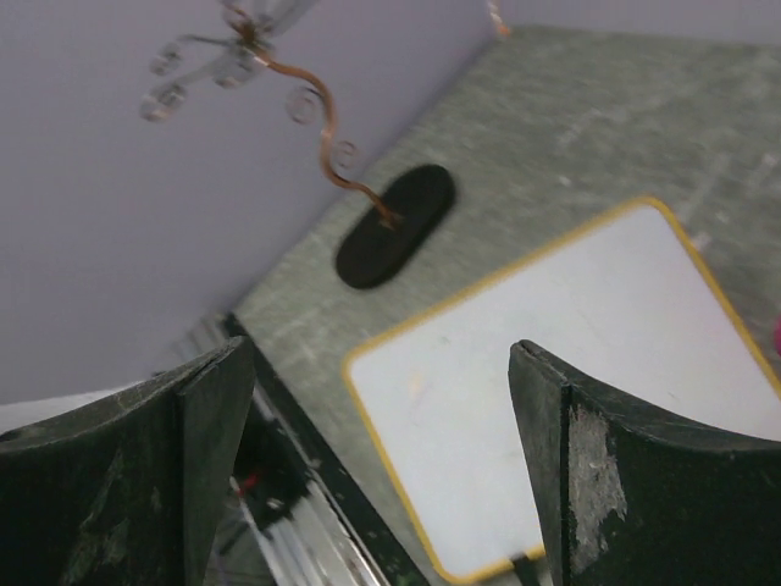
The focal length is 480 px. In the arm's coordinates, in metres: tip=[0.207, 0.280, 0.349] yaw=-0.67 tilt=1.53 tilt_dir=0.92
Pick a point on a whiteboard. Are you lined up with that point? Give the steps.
Whiteboard: pixel (619, 298)
Spot straight below the gripper: (587, 533)
Offset right in the picture ≈ 0.076 m
Offset up in the picture ≈ 0.143 m
Picture right, in the arm's axes = (cos(yaw), sin(yaw)) = (cos(-0.67), sin(-0.67)) = (0.784, -0.621)
Picture up, in the arm's axes = (-sin(yaw), cos(yaw)) = (0.621, 0.784)
Move = offset right * picture right + offset up * picture up = 0.076 * (0.784, -0.621) + 0.143 * (0.621, 0.784) = (0.148, 0.065) m
Goal = tip + move = (0.207, 0.280) + (0.148, 0.065) = (0.355, 0.345) m
Distance to move = sqrt(0.148^2 + 0.065^2) = 0.162 m
Lined up (within 0.02 m)? 0.162 >= 0.02, so no
